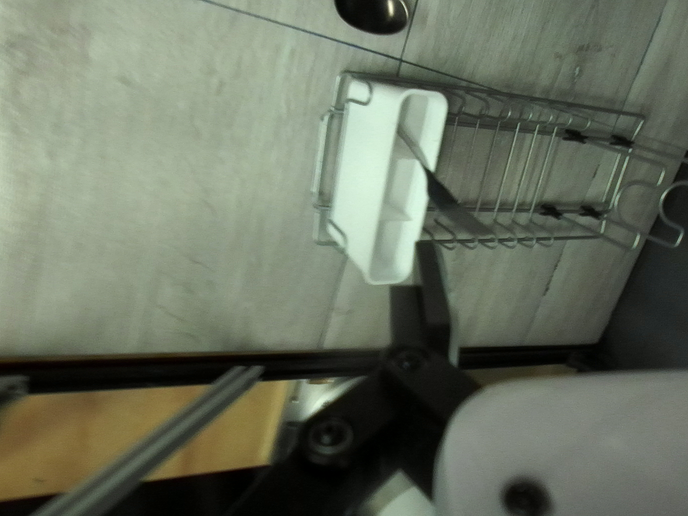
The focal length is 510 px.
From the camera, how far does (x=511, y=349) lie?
691 millimetres

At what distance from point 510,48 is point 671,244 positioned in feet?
1.419

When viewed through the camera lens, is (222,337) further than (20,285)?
Yes

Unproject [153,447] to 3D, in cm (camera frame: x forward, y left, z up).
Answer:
(39.7, 14.2, -14.2)

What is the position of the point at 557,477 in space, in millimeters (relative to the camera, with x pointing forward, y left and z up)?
(68, -29, -30)

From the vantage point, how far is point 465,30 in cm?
47.1

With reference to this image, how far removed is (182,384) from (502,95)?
16.53 inches

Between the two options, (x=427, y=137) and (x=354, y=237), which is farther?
(x=354, y=237)

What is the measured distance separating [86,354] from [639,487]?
18.89 inches

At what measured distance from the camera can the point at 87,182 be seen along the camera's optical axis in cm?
40.6

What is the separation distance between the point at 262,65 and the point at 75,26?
0.424 feet

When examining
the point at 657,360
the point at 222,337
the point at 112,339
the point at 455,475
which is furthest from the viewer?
the point at 657,360

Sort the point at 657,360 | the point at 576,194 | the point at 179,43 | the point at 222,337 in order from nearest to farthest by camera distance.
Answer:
the point at 179,43
the point at 222,337
the point at 576,194
the point at 657,360

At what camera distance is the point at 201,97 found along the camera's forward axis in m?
0.411

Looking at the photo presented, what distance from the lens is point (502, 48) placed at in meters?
0.494

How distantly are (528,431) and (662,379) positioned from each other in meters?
0.025

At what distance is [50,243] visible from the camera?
0.415 metres

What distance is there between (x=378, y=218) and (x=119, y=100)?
0.210 meters

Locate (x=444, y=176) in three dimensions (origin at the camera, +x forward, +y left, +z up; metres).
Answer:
(0.529, -0.105, 0.085)

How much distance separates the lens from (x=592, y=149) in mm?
597

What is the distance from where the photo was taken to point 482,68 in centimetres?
49.4

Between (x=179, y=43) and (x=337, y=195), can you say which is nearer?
(x=179, y=43)

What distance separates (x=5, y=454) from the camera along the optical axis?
477 mm
